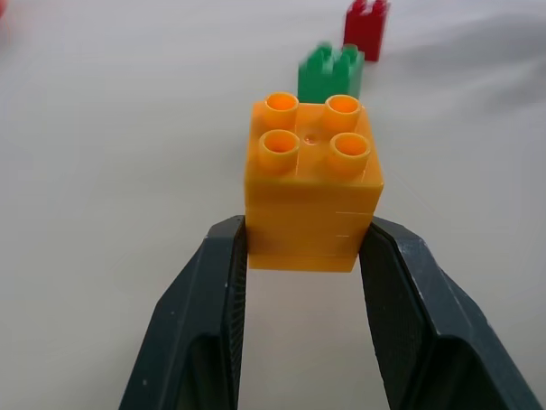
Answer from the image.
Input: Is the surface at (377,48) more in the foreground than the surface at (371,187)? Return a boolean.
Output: False
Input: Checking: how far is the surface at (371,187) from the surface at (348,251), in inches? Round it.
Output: 1 in
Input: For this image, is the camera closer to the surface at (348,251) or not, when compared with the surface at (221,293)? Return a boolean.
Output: False
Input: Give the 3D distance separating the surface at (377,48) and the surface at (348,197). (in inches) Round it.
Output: 9 in
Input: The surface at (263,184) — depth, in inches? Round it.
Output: 3 in
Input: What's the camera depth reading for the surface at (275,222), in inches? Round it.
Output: 4 in
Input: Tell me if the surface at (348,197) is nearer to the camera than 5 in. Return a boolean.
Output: True
